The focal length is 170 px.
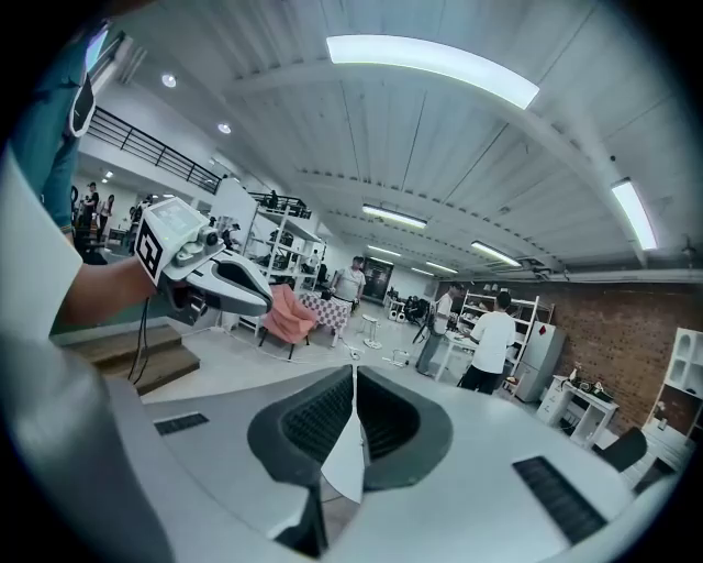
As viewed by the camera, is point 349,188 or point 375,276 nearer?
point 349,188

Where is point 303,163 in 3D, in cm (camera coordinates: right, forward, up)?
(-127.5, 373.8, 316.2)

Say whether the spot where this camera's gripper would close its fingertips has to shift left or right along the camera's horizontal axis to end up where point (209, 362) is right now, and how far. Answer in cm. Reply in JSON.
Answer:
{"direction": "left", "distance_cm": 241.3}

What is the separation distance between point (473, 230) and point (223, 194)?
1321.3cm

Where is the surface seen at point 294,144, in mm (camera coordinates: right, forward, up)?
(-1288, 2995, 3125)

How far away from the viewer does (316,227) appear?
21.138 feet

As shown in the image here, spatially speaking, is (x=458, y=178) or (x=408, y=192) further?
(x=408, y=192)

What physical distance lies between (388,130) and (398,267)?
6.996 meters

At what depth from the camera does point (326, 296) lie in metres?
4.303

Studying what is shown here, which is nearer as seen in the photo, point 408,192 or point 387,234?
point 408,192

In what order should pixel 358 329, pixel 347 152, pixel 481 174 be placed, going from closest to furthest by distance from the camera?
1. pixel 481 174
2. pixel 347 152
3. pixel 358 329

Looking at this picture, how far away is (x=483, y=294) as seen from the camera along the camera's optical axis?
6.830 m

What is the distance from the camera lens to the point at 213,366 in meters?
2.089

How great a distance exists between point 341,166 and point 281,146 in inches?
60.50

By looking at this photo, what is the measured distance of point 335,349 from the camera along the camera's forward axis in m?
4.154

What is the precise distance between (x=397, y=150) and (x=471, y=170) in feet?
4.704

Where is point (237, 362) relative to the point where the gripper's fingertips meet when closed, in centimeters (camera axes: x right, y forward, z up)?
(-203.2, 233.7, -137.7)

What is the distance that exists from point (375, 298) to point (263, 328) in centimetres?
607.0

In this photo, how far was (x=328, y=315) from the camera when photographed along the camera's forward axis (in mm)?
4191

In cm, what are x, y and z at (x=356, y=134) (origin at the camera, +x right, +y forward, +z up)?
(8.5, 241.0, 268.3)

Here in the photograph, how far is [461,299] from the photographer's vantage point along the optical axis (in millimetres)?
8586

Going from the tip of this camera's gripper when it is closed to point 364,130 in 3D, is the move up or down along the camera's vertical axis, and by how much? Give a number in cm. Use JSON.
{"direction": "up", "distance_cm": 268.5}

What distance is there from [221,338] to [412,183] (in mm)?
5484

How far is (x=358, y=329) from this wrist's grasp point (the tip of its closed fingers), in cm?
639.9

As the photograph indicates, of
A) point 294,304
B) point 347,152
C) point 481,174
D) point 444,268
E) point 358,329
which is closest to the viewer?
point 481,174

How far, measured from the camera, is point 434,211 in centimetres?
386.0

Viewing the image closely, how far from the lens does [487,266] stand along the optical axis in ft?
20.315
